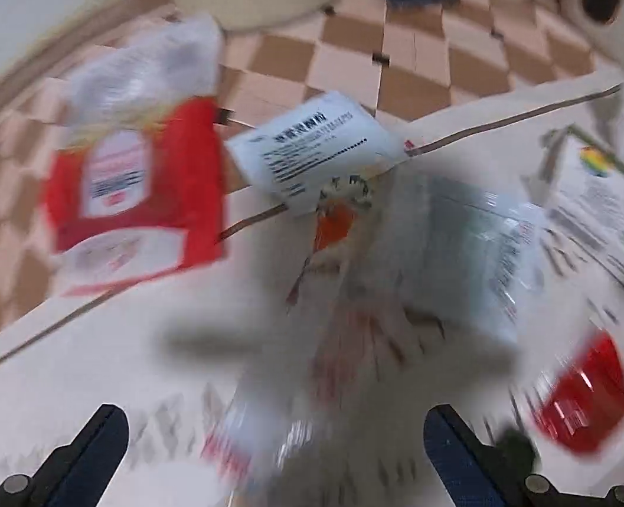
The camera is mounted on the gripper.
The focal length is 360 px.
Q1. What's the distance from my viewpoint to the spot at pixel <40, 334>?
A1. Approximately 0.186 m

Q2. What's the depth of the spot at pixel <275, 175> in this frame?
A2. Approximately 0.203 m

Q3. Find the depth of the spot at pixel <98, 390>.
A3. Approximately 0.170 m

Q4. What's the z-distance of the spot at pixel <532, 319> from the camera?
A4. Approximately 0.161 m

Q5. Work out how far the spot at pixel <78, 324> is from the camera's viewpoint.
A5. Approximately 0.186 m

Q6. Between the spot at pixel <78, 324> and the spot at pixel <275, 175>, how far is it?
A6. Approximately 0.150 m

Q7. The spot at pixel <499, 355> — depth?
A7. Approximately 0.157 m

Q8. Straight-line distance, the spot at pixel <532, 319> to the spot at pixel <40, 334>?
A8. Approximately 0.297 m

